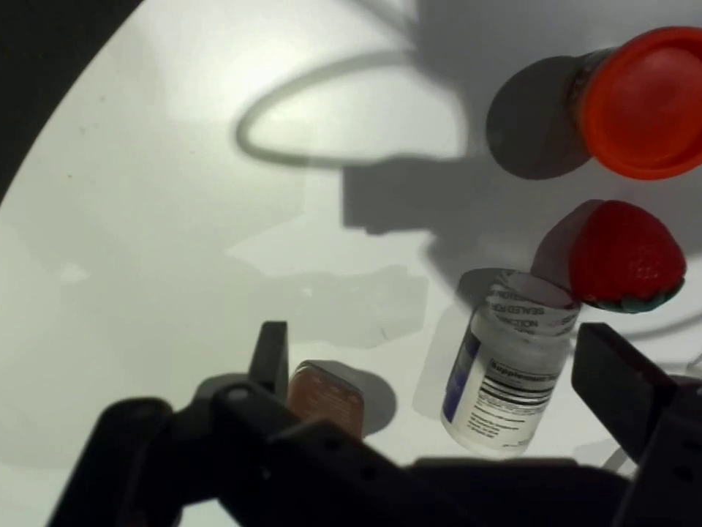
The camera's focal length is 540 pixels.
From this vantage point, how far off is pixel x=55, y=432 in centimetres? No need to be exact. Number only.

33

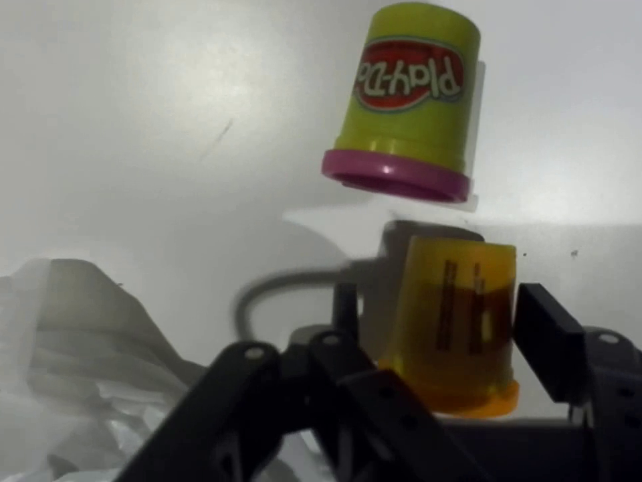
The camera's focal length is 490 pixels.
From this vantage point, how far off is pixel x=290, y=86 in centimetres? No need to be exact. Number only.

19

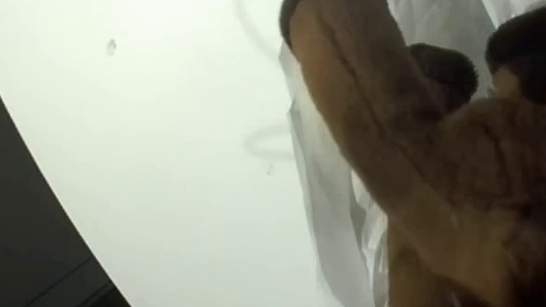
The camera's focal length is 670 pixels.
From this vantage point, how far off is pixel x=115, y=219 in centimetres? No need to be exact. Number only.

60

